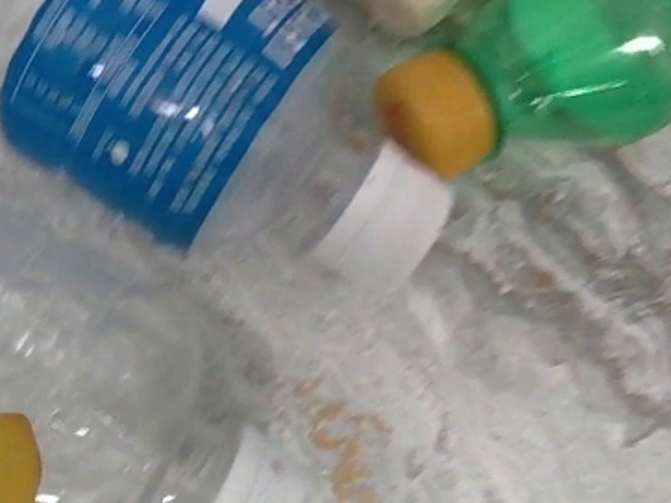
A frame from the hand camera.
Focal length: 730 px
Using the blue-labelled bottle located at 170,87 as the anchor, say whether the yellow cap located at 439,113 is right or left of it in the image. right
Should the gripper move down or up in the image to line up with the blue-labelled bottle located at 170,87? up
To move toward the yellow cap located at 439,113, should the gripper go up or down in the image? up
